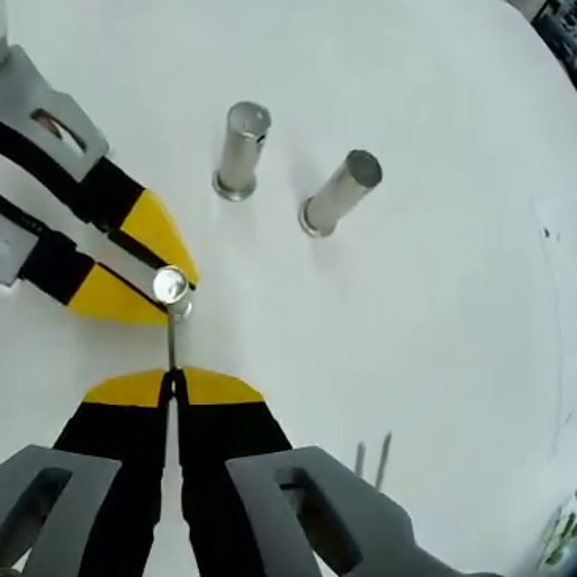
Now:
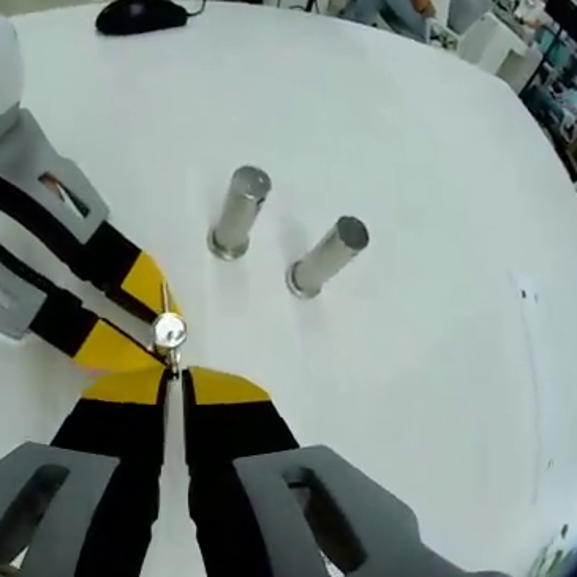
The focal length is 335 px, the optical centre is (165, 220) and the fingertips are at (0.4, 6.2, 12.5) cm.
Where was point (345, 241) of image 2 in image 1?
[356, 177]
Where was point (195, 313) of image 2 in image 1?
[203, 257]
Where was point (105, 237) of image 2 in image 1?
[103, 175]
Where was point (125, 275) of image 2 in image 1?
[126, 216]
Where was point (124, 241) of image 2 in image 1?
[125, 178]
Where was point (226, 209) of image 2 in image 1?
[226, 149]
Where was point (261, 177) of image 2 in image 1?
[260, 113]
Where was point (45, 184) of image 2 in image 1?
[39, 121]
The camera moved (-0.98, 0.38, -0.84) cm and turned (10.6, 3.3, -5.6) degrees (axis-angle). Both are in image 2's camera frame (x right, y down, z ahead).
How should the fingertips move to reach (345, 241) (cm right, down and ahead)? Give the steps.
Match in image 1: (356, 177)
Lens distortion: too large to triangulate
Depth ≈ 14.3 cm
Right of the camera ≈ 8.6 cm
Down from the camera ≈ 1.0 cm
From the fingertips = (right, down, depth) − fingertips = (8.6, 1.0, 14.3) − (0.4, 6.2, 12.5) = (8.2, -5.2, 1.8) cm
Would the fingertips close on that exact spot? no
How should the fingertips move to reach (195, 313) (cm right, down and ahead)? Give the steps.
Match in image 1: (203, 257)
Lens distortion: small
With the camera's turn undone = (203, 257) rotated by (-10.6, -3.3, 5.6) degrees = (178, 324)
Disparity in x = 178 − 195 = -17 px
Pixels from centre = 178 − 165 = 13 px
Depth = (focal length × move right − pixels from centre × move ahead) / disparity = (335 × (-0.98) − 13 × (-0.84)) / (-17) = (-328.3 − (-10.92)) / (-17) = -317.38 / (-17) = 18.7 cm
Right of the camera = (x − centre x) × depth / focal length = (195 − 165) × 18.7 / 335 = 1.7 cm
Down from the camera = (y − centre y) × depth / focal length = (313 − 220) × 18.7 / 335 = 5.2 cm
From the fingertips = (right, down, depth) − fingertips = (1.7, 5.2, 18.7) − (0.4, 6.2, 12.5) = (1.3, -1.0, 6.2) cm
Would the fingertips close on that exact spot? no
